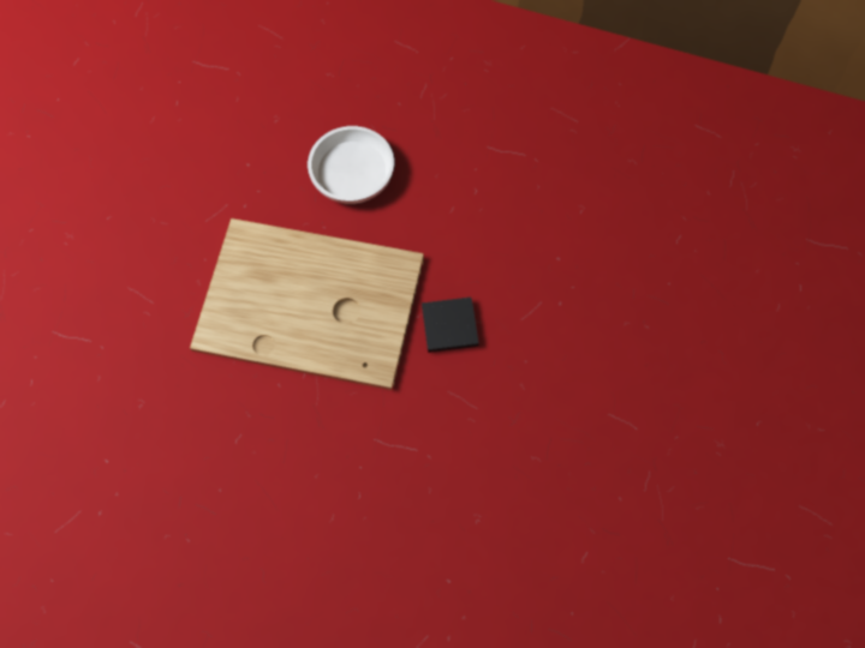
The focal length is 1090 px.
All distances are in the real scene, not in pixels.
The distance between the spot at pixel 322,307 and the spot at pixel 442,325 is 120 mm.
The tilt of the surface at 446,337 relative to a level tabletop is 0 degrees.
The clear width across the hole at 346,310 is 28 mm.
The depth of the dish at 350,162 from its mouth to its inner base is 16 mm.
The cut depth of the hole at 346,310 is 7 mm.
